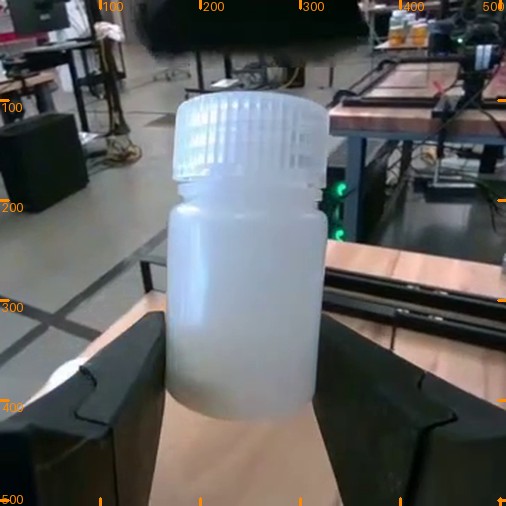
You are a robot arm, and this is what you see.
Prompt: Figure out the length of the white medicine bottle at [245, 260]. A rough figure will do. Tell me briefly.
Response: Looks like 65 millimeters.

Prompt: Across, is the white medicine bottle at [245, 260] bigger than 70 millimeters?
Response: no

